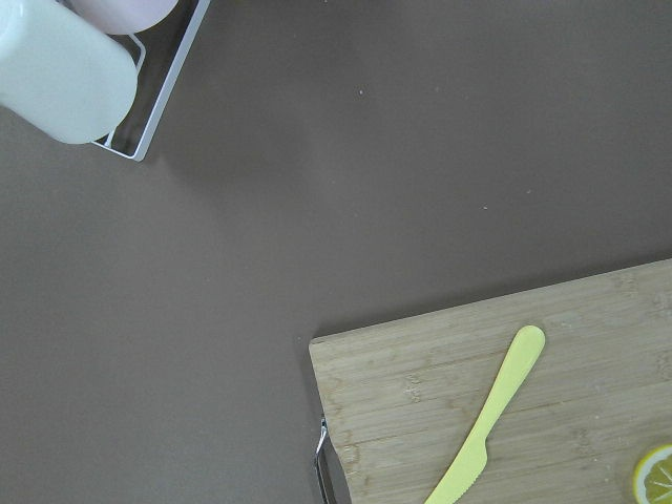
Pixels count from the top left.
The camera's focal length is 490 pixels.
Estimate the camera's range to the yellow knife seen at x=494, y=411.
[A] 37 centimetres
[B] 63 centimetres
A
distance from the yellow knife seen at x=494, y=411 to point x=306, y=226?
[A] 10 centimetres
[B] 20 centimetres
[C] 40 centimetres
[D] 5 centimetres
B
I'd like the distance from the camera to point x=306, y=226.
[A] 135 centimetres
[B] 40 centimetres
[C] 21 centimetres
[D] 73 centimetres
B
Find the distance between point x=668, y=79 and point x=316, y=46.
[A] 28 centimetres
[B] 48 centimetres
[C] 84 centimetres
A
